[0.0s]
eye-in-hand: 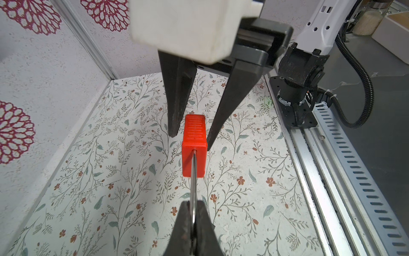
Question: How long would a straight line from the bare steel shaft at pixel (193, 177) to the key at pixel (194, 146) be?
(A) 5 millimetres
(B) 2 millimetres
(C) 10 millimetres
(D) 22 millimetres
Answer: (D) 22 millimetres

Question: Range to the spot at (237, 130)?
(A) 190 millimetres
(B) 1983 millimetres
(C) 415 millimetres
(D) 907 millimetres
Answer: (C) 415 millimetres

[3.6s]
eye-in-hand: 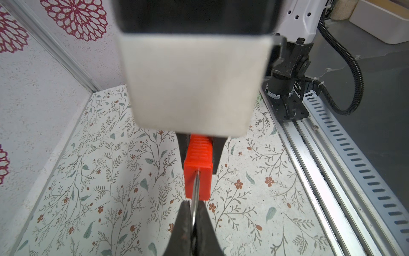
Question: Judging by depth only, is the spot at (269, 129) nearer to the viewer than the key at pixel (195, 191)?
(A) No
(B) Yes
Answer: (A) No

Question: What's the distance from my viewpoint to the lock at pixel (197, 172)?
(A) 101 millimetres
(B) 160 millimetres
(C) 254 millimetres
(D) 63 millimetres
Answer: (A) 101 millimetres

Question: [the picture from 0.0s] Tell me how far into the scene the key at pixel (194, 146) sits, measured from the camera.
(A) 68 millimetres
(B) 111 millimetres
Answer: (B) 111 millimetres

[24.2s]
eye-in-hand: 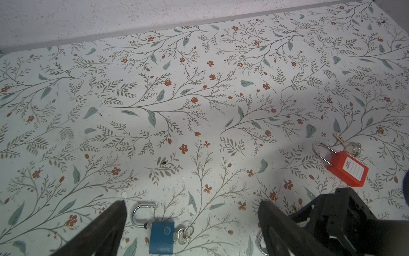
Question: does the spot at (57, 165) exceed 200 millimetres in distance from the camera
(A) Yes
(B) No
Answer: (A) Yes

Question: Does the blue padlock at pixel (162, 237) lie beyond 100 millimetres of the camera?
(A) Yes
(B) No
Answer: (A) Yes

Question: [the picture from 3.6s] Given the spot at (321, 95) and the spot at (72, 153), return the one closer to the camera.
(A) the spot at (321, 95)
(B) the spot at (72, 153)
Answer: (A) the spot at (321, 95)

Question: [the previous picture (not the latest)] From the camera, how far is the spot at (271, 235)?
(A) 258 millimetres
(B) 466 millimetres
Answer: (A) 258 millimetres

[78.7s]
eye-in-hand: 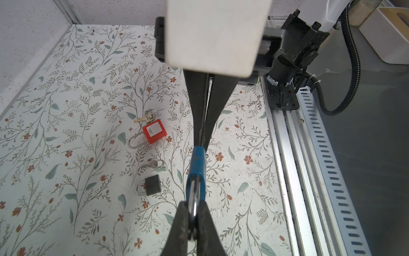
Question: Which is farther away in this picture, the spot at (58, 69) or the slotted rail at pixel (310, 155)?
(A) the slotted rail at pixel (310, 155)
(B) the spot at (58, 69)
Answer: (B) the spot at (58, 69)

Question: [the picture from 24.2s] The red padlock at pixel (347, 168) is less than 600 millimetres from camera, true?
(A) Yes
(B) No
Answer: (A) Yes

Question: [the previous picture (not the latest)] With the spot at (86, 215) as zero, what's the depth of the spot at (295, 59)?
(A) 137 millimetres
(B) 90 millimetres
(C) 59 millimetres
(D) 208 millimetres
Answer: (A) 137 millimetres

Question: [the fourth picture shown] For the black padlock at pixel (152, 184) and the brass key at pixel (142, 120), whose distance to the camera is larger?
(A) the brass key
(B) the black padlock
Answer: (A) the brass key

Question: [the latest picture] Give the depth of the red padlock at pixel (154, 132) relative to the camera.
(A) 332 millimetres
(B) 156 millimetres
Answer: (A) 332 millimetres

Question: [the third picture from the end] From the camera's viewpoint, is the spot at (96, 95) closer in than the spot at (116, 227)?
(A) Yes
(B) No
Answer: (B) No

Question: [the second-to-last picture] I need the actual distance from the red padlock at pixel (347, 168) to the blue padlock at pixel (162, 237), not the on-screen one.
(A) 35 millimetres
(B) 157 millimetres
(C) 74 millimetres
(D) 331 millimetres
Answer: (D) 331 millimetres

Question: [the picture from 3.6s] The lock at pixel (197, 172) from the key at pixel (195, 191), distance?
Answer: 12 millimetres

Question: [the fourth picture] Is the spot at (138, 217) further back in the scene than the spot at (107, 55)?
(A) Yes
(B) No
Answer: (B) No

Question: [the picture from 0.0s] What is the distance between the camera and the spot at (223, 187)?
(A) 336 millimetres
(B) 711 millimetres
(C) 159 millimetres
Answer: (A) 336 millimetres

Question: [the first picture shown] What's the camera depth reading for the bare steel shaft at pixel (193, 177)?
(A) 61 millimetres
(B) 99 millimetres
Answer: (B) 99 millimetres

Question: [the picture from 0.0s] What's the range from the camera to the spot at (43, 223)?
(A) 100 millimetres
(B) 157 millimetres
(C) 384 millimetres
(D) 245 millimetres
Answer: (C) 384 millimetres

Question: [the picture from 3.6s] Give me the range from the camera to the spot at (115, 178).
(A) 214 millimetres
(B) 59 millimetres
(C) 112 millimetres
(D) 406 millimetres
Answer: (D) 406 millimetres

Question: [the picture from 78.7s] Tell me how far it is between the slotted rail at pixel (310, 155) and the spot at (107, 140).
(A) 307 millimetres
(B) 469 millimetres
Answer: (B) 469 millimetres

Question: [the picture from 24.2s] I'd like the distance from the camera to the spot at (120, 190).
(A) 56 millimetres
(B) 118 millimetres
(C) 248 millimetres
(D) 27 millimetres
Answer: (C) 248 millimetres

